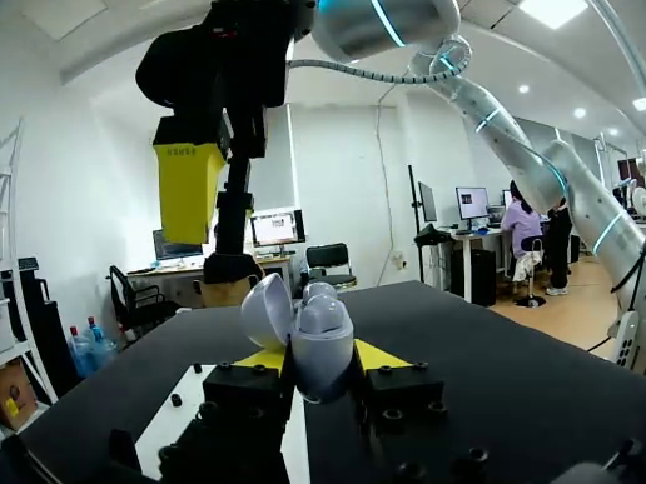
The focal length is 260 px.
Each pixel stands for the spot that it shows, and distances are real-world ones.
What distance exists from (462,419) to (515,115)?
444.4cm

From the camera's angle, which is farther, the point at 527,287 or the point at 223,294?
the point at 527,287

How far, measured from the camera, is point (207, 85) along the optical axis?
86 millimetres

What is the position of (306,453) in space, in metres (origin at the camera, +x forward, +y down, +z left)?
(0.158, 0.167, 0.013)

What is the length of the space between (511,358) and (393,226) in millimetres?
2841

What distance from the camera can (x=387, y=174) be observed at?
2.98 meters

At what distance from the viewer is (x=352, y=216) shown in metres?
2.95

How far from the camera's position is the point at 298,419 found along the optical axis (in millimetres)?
203

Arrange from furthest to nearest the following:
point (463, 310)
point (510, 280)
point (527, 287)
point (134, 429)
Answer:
point (510, 280), point (527, 287), point (463, 310), point (134, 429)

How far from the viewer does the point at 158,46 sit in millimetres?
112

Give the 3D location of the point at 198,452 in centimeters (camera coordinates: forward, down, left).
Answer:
(4.1, 4.9, 2.9)

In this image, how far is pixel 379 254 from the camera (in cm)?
298.5

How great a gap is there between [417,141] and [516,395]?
300.7 centimetres

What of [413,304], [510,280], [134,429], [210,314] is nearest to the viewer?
[134,429]

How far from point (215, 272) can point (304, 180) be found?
5.366 feet

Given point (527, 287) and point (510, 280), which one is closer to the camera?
point (527, 287)

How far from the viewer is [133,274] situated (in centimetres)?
202.4

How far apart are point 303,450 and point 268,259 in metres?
2.10

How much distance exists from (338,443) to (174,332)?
0.45 m

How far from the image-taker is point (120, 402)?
20.5 cm

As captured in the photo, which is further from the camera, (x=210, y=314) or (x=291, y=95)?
(x=291, y=95)

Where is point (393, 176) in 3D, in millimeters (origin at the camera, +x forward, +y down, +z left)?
(2984, -771, -837)

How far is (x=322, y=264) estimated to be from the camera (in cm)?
200.0
